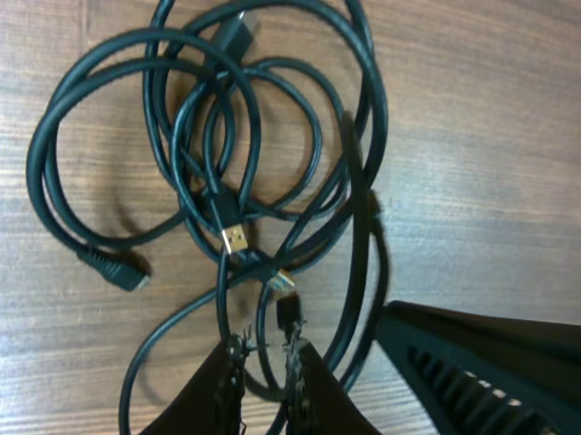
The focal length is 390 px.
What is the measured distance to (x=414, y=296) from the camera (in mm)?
293

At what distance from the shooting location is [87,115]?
191 mm

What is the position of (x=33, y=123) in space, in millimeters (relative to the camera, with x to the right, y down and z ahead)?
(-125, -45, 183)

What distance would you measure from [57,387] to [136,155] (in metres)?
0.14

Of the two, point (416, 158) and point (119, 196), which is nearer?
point (119, 196)

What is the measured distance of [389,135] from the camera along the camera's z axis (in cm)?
26.1

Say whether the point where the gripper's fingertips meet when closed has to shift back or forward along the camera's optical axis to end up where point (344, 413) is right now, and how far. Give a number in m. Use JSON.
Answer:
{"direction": "back", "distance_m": 0.035}

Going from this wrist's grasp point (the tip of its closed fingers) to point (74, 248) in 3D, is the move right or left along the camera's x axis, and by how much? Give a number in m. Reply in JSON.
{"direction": "left", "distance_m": 0.098}

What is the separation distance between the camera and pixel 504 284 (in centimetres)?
32.7

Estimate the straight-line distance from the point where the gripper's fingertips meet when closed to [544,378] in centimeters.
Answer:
8.0

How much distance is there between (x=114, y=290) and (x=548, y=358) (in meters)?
0.20

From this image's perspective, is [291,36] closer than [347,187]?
Yes

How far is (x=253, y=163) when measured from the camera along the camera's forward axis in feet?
0.70

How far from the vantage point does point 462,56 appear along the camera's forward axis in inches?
10.71

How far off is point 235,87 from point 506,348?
0.17 m

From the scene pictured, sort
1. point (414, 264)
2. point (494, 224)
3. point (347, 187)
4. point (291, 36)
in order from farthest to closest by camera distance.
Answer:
point (494, 224) > point (414, 264) > point (347, 187) > point (291, 36)

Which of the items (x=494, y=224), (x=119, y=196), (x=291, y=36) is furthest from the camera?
(x=494, y=224)

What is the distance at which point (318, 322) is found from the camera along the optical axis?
0.871ft

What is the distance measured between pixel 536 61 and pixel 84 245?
33.1 cm

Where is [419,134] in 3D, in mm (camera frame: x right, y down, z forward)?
(87, -56, 270)

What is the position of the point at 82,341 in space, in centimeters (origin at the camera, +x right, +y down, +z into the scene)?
(-11.4, 6.8, 20.9)

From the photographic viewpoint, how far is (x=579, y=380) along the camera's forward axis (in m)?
0.11

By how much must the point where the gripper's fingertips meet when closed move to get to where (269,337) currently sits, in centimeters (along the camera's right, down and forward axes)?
(-0.8, 4.3, 15.6)

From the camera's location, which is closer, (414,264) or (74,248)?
(74,248)

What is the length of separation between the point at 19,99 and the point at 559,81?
36.4cm

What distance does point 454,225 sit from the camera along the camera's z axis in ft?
0.97

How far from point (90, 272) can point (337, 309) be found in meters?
0.16
